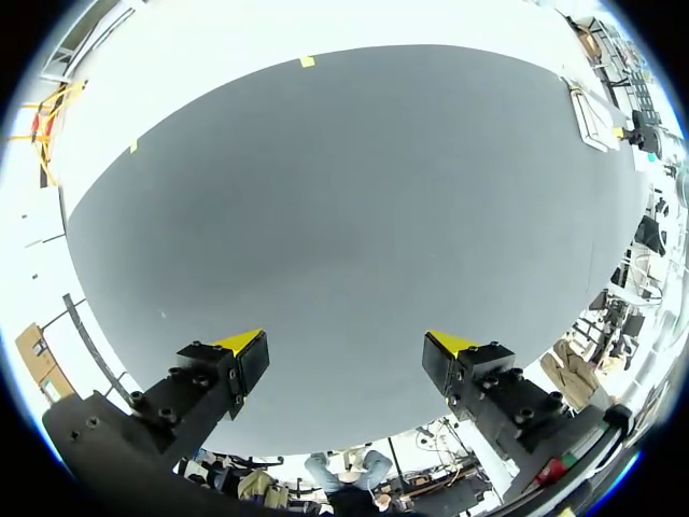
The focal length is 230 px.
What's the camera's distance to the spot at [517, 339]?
I'd say 0.352 m.

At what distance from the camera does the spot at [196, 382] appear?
Its depth is about 0.057 m.

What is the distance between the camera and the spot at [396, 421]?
Somewhere near 0.371 m.

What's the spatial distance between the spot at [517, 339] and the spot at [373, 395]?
roughly 0.320 m

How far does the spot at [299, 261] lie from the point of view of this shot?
The camera is 0.266 m from the spot at [299, 261].

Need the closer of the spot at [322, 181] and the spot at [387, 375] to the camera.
Closer: the spot at [322, 181]

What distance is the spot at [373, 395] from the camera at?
It's 0.338 m away.

